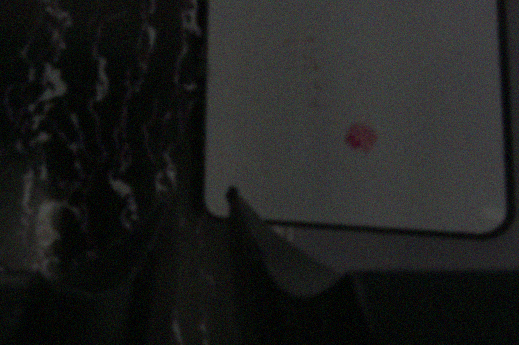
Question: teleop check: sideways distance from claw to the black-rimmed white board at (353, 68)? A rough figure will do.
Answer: 6 inches right.

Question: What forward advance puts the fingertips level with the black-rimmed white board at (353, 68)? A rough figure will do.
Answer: Around 9 inches.

